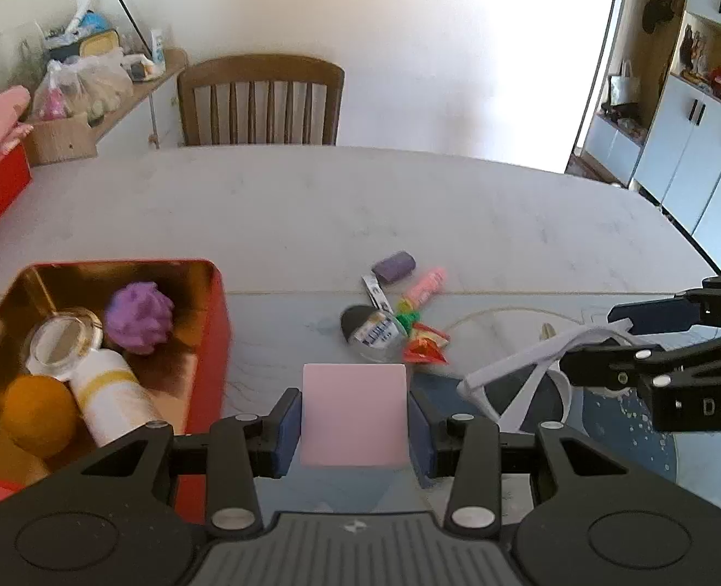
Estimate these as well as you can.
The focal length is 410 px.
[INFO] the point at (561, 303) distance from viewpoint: 37 centimetres
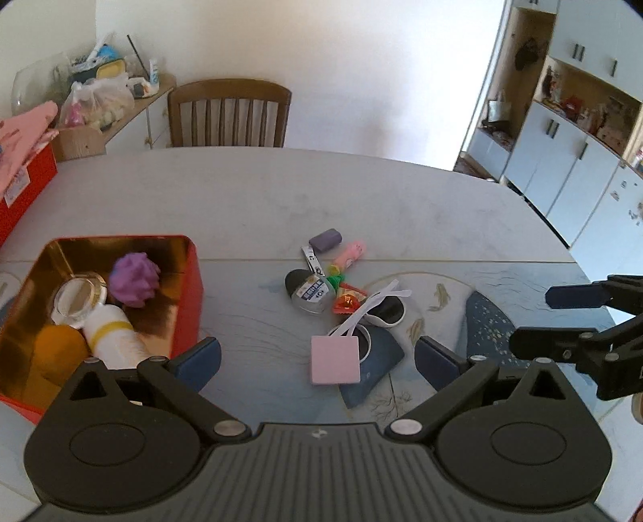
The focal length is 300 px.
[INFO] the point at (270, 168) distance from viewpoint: 49 centimetres
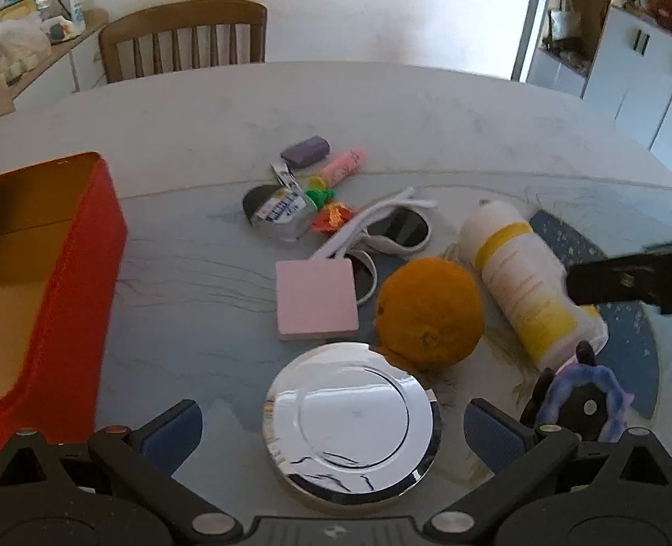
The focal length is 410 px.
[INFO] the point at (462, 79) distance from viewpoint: 53 centimetres
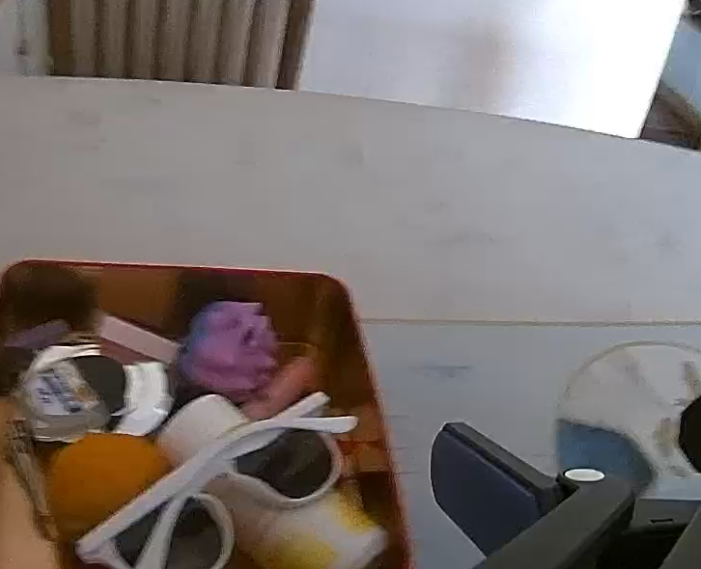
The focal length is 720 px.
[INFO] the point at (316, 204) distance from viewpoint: 54 centimetres
